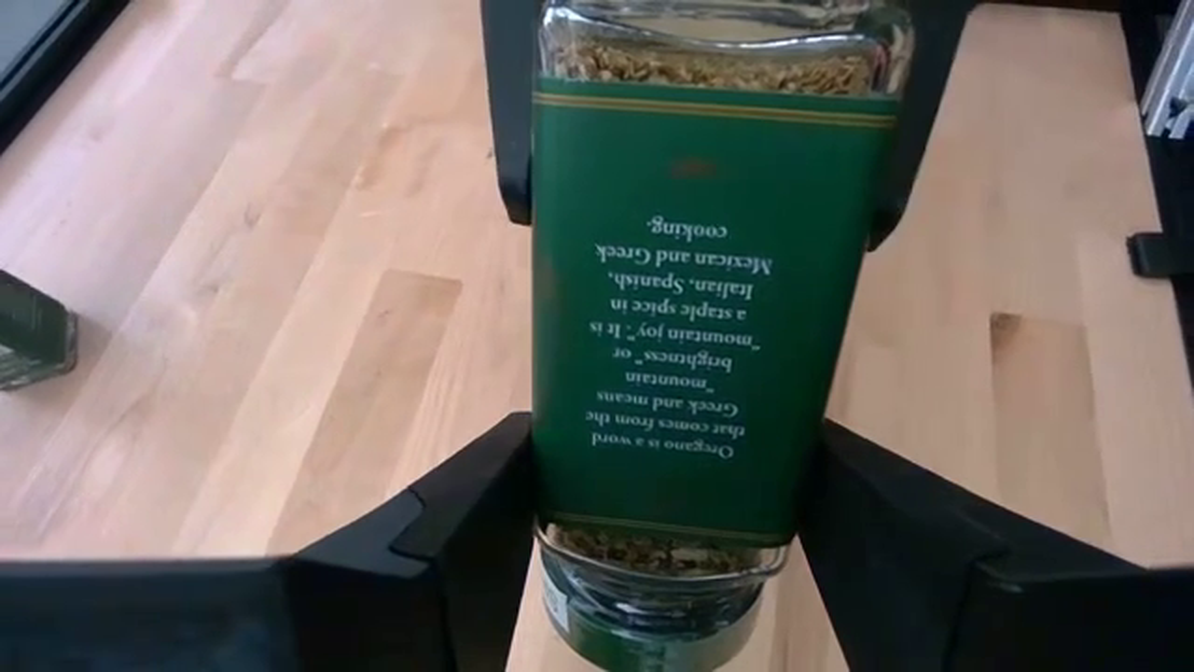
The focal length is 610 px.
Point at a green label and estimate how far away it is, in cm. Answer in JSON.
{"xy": [706, 185], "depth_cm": 7.0}
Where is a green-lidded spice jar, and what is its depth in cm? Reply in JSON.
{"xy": [40, 325], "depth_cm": 31.9}
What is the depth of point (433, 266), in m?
0.348
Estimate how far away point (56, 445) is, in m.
0.313
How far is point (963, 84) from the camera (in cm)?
38.4
